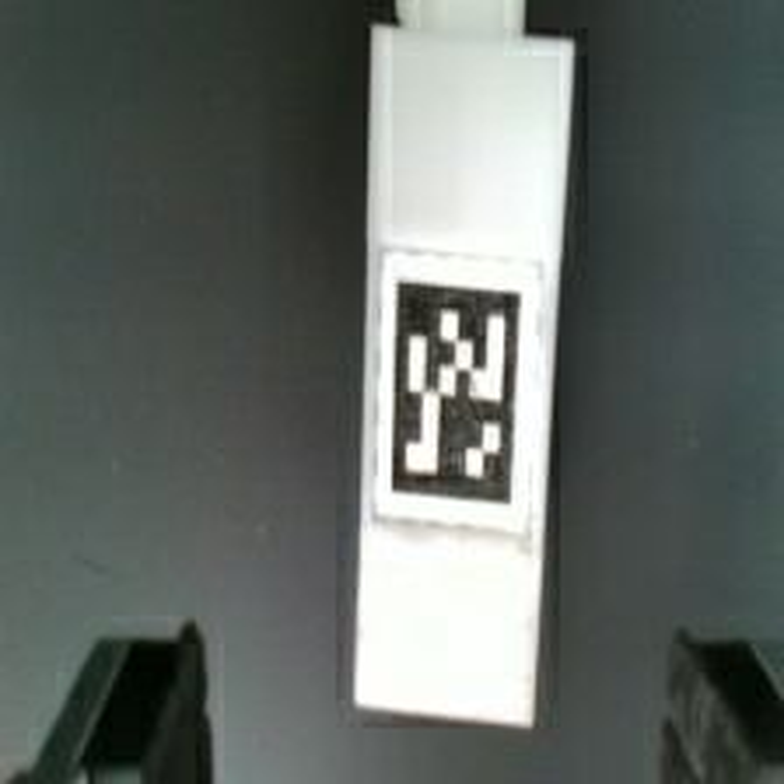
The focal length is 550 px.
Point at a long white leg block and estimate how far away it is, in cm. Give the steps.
Location: (470, 134)
Edge pixels: (366, 375), (552, 380)
Span in pixels = √((552 − 366)² + (380 − 375)²) = 186 px
Actual span ≈ 3.1 cm
Distance from the camera = focal length × actual span / span in pixels = 550 × 3.1 / 186 = 9.2 cm
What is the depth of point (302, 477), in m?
0.125
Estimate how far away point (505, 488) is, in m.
0.093
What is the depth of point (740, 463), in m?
0.121
